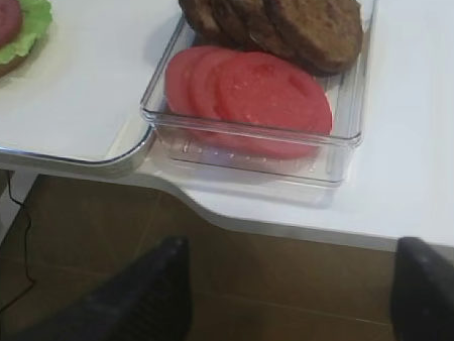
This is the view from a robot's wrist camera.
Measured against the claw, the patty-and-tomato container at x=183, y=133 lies left.
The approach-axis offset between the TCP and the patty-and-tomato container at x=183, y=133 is 18.5cm.
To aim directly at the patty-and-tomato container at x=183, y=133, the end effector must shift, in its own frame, down.
